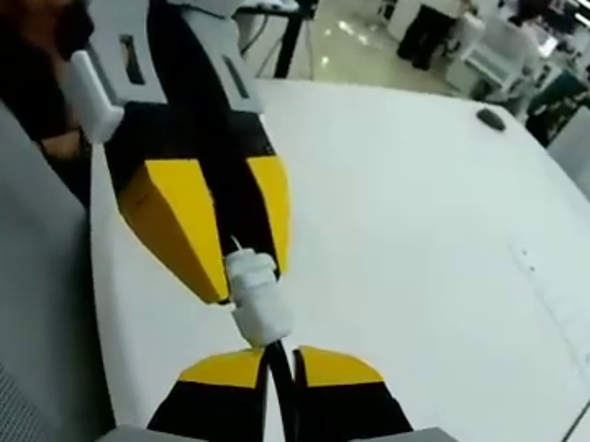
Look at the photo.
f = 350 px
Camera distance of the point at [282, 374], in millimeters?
about 110 millimeters

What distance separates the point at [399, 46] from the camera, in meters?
about 3.339 meters

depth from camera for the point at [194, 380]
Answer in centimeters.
about 8.2 centimeters

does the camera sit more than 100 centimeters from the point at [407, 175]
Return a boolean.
false

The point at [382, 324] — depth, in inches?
about 13.8 inches

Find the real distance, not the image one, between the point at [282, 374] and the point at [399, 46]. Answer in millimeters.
about 3940 millimeters

